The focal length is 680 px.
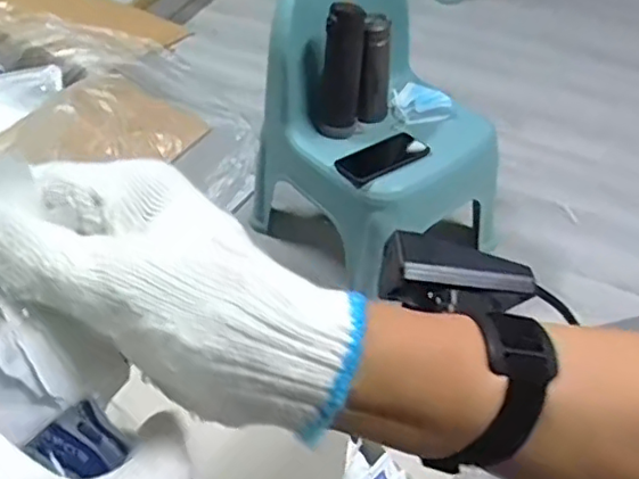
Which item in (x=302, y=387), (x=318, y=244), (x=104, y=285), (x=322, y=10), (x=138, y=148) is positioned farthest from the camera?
(x=318, y=244)

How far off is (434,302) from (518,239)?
51.63 inches

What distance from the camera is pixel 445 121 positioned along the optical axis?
4.371 feet

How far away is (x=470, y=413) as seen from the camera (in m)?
0.265

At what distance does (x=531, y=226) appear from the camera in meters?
1.573

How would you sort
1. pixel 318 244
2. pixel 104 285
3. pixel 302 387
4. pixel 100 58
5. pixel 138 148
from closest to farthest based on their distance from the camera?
pixel 104 285 < pixel 302 387 < pixel 138 148 < pixel 100 58 < pixel 318 244

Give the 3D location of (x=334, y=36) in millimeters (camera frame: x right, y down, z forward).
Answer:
(25, -349, 1171)

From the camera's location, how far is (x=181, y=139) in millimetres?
869

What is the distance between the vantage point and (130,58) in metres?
1.000

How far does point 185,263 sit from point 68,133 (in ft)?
2.068

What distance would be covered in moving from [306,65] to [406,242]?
0.951 m

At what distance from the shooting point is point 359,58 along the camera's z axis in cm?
121.8

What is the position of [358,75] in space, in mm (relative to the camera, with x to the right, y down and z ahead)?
(70, -298, 1238)

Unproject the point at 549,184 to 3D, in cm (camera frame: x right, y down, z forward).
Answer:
(57.1, -13.6, 169.4)

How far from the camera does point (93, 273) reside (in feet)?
0.702

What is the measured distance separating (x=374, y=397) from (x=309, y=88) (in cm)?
104.1

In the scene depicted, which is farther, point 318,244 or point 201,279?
point 318,244

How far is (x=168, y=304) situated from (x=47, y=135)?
25.73 inches

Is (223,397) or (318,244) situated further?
(318,244)

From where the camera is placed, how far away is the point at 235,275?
225mm

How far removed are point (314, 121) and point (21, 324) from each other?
1.092 meters

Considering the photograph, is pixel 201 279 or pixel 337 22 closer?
pixel 201 279

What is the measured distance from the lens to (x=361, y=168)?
4.480ft
